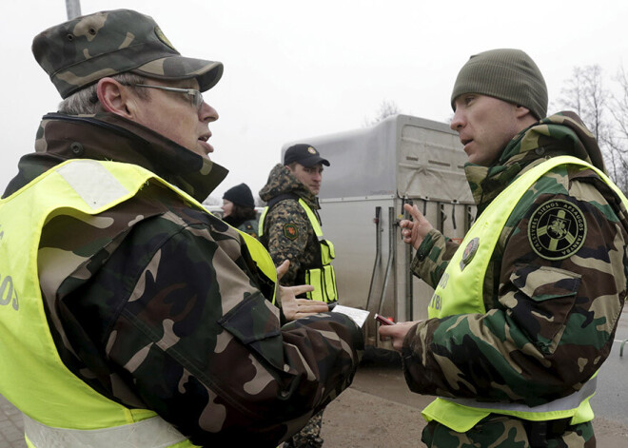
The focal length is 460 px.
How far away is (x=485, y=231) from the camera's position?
5.39 ft

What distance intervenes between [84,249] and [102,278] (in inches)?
3.0

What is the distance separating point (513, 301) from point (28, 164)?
4.83 ft

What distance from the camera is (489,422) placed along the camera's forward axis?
159 centimetres

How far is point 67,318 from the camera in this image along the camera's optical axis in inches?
40.3

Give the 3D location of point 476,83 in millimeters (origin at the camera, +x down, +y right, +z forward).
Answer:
(-615, 709, 2023)

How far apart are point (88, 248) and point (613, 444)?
4485 millimetres

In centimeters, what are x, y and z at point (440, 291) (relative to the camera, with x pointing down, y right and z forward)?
(27, 50, 184)

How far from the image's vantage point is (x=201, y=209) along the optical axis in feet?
4.06

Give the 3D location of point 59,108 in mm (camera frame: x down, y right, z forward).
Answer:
(-371, -820, 1492)

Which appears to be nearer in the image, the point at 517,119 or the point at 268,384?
the point at 268,384

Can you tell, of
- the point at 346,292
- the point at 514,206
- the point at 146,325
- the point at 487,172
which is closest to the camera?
the point at 146,325

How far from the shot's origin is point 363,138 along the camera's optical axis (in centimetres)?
615

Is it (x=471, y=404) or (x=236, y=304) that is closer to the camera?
(x=236, y=304)

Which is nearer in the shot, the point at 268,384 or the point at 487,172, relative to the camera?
the point at 268,384

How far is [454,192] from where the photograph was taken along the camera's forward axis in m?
6.33

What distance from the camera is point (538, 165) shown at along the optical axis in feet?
5.42

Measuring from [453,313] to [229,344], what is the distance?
0.95m

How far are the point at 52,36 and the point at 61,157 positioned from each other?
17.3 inches

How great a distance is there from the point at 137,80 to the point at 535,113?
1.61 m

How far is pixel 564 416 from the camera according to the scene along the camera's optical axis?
5.02 feet

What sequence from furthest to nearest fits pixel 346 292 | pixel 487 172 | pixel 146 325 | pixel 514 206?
pixel 346 292 > pixel 487 172 > pixel 514 206 > pixel 146 325

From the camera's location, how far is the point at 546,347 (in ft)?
4.47
